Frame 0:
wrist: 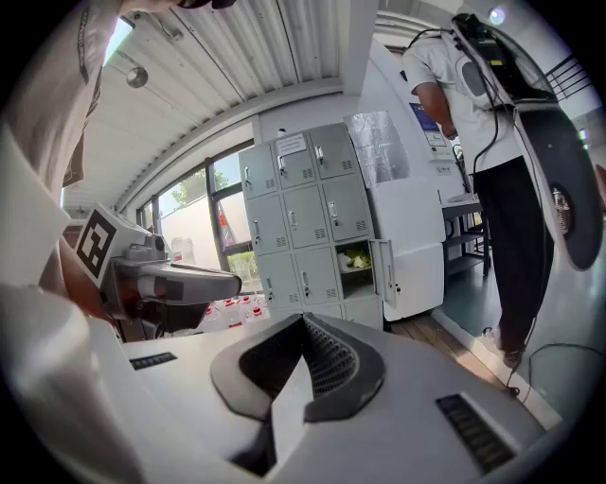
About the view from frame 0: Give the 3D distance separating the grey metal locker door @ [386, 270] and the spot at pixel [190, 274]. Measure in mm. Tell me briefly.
My estimate is 921 millimeters.

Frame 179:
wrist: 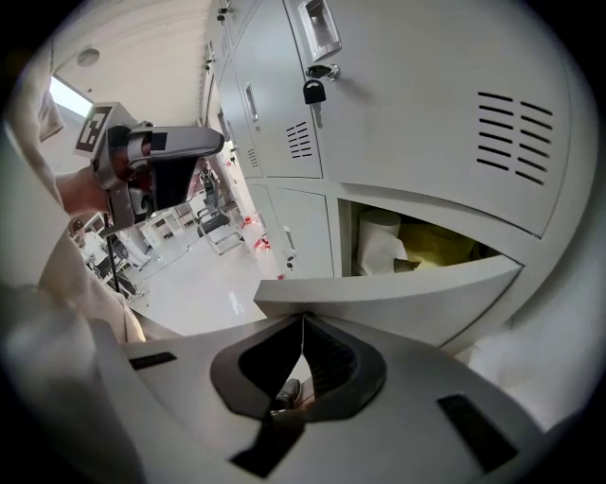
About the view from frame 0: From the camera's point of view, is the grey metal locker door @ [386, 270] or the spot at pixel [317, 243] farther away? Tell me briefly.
The spot at pixel [317, 243].

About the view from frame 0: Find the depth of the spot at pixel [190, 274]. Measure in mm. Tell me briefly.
Depth: 117 millimeters.

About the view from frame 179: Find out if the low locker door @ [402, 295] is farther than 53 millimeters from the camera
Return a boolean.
true

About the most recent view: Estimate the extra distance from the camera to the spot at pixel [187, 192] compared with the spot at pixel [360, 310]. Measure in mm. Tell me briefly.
It's 53 millimeters deeper.

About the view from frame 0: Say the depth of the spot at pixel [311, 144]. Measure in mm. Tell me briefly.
I'd say 969 millimeters.

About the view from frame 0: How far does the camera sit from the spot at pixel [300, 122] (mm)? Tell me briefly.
Depth: 1411 millimeters.

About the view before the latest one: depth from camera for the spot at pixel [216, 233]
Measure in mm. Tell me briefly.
Close to 1945 millimeters.

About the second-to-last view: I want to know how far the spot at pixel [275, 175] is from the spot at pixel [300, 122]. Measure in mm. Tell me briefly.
Estimated: 1007 millimeters.

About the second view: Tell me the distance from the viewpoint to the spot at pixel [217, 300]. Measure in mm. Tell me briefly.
Its depth is about 1379 millimeters.

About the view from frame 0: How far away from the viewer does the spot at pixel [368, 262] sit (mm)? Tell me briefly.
Roughly 1064 millimeters.

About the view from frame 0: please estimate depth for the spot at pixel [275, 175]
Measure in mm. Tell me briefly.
Maybe 1030 millimeters.

